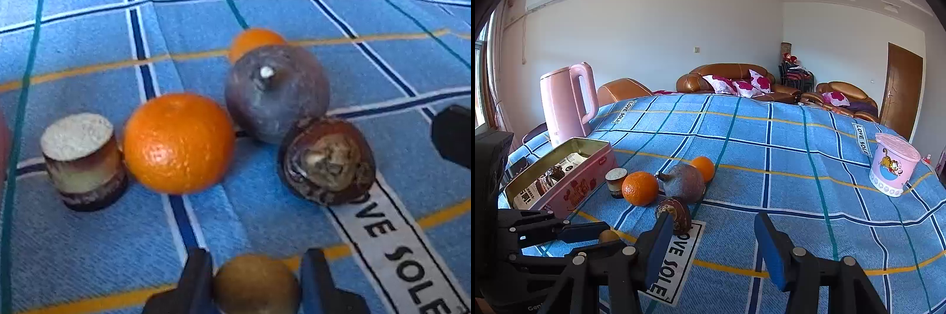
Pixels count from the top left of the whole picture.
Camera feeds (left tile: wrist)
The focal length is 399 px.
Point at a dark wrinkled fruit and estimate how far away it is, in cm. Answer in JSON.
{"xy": [327, 161], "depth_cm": 15.3}
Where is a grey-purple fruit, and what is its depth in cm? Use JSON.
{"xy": [275, 93], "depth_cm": 16.8}
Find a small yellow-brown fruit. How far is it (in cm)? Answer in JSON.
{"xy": [256, 293], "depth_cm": 11.1}
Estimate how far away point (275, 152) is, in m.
0.189
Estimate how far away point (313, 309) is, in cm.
9.6
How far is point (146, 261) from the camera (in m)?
0.142
